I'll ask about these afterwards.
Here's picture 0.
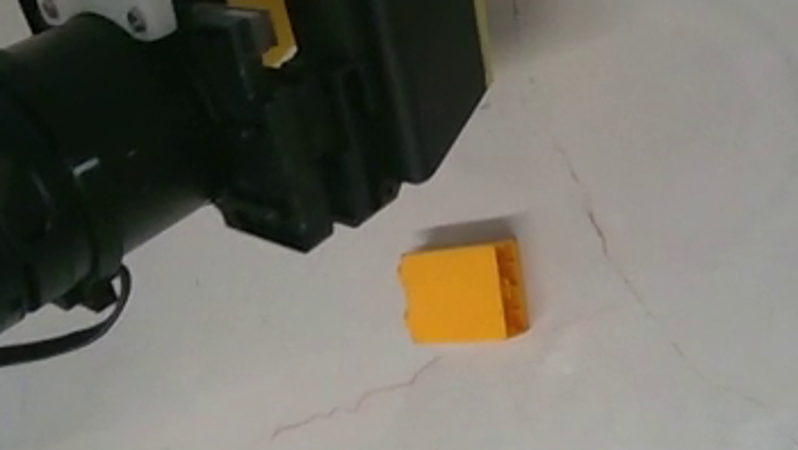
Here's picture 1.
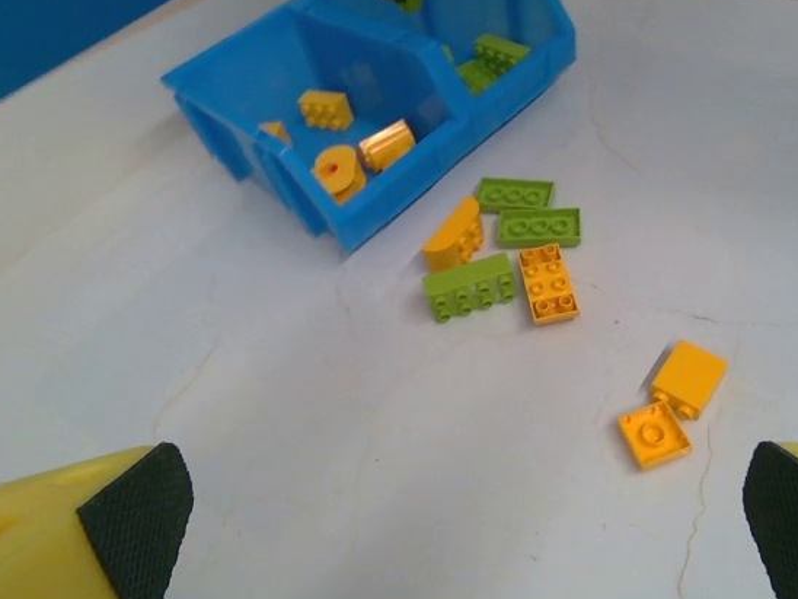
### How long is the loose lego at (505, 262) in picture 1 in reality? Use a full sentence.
The true length of the loose lego at (505, 262) in picture 1, not its pixel size, is 0.061 m.

